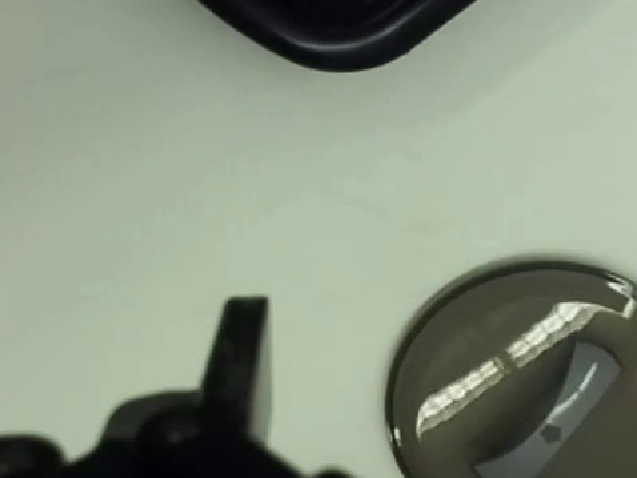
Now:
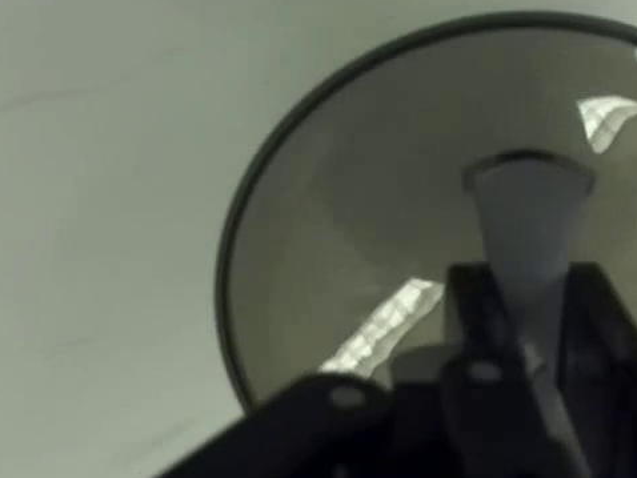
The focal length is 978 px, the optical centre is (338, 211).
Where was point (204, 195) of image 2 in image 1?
[331, 400]
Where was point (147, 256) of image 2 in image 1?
[276, 434]
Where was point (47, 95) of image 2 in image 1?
hidden
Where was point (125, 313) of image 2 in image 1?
hidden
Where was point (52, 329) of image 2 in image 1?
hidden
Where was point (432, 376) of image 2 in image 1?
on the gripper
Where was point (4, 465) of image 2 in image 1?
out of view
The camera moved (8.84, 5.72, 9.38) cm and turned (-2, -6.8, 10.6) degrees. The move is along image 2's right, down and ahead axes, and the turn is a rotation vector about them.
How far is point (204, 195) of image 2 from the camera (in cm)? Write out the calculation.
Match in image 1: (331, 400)
Lens distortion: small
Corrected for the turn = (331, 400) rotated by (2, 6.8, -10.6) degrees = (479, 354)
Disparity in x = 479 - 204 = 275 px
Pixels from centre = 479 - 338 = 141 px
Depth = (focal length * move right - pixels from centre * move ahead) / disparity = (978 * 8.84 - 141 * 9.38) / 275 = (8645.52 - 1322.58) / 275 = 7322.94 / 275 = 26.6 cm
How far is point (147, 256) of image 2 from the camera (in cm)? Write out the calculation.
Match in image 1: (276, 434)
Lens distortion: small
Corrected for the turn = (276, 434) rotated by (2, 6.8, -10.6) degrees = (430, 396)
Disparity in x = 430 - 147 = 283 px
Pixels from centre = 430 - 338 = 92 px
Depth = (focal length * move right - pixels from centre * move ahead) / disparity = (978 * 8.84 - 92 * 9.38) / 283 = (8645.52 - 862.96) / 283 = 7782.56 / 283 = 27.5 cm
